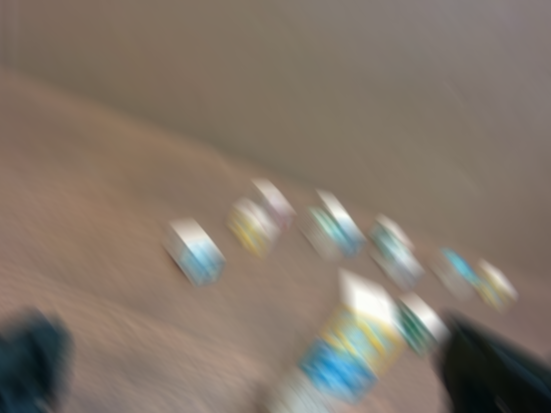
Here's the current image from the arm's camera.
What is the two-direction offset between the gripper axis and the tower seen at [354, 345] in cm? 6.5 to the right, 8.8 down
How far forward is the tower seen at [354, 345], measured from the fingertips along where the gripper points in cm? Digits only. 8.1
